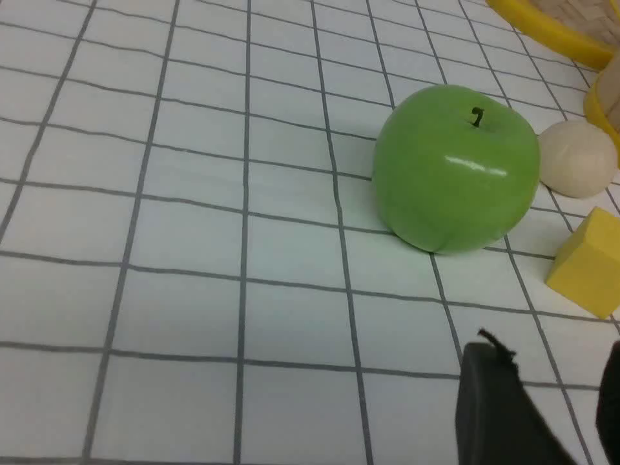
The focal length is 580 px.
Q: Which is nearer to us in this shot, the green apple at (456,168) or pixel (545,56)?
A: green apple at (456,168)
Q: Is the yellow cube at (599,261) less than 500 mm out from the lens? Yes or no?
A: yes
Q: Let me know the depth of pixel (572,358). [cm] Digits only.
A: 26.3
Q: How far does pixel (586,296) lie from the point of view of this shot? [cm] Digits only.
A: 28.5
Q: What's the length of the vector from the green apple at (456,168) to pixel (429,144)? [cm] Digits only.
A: 1.5
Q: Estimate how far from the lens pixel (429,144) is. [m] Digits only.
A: 0.244
